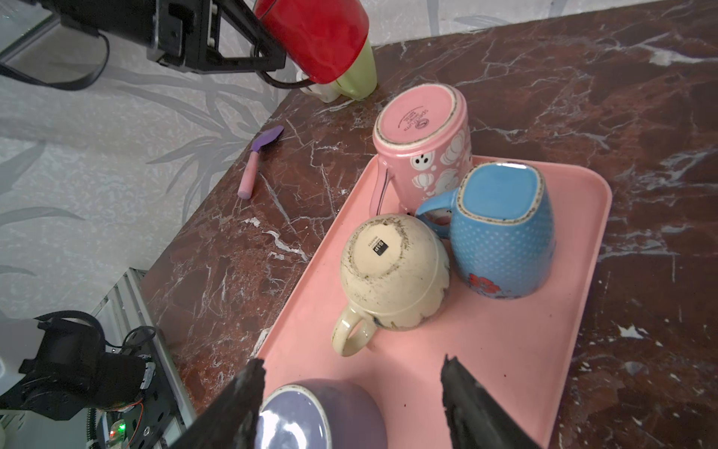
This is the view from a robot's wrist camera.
Input: Judging by the camera image, is 'the gripper is not to the right of the blue mug at x=499, y=229' true or false?
A) true B) false
Output: A
Input: Rotate this image 180 degrees: would the blue mug at x=499, y=229 then appear higher than the pink mug at x=422, y=142?
A) yes B) no
Output: A
